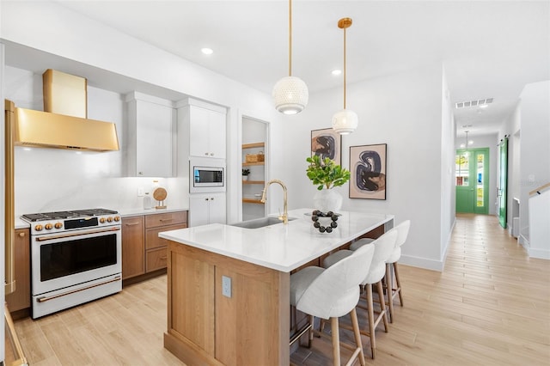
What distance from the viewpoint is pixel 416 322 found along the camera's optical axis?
2416 mm

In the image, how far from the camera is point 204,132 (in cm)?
399

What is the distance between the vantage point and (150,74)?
3.24 m

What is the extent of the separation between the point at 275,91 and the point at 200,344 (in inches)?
75.7

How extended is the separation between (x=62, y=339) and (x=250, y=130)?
15.5 feet

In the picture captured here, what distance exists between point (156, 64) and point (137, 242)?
220 cm

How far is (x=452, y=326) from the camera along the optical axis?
7.72 feet

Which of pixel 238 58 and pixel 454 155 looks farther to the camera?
pixel 454 155

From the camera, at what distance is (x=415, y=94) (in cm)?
394

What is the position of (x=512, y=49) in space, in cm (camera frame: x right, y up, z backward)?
(295, 166, -335)

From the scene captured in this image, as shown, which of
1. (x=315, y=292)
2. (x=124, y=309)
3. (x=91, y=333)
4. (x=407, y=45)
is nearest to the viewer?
(x=315, y=292)

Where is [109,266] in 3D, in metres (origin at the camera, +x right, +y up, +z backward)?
(-1.81, -0.92, -2.95)

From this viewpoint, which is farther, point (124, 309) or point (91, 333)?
point (124, 309)

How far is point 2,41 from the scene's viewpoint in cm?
226

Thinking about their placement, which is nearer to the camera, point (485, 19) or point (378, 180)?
point (485, 19)

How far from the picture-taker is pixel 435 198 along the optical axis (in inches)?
150

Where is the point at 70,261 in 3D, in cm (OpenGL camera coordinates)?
(-203, -78, -268)

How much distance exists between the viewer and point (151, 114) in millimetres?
3688

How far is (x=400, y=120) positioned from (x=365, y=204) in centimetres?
139

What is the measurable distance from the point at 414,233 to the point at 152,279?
371cm

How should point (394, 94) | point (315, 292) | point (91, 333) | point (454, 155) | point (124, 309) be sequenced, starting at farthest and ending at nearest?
point (454, 155) > point (394, 94) > point (124, 309) > point (91, 333) > point (315, 292)

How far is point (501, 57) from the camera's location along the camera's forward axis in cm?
357

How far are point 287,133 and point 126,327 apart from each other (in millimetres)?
4037
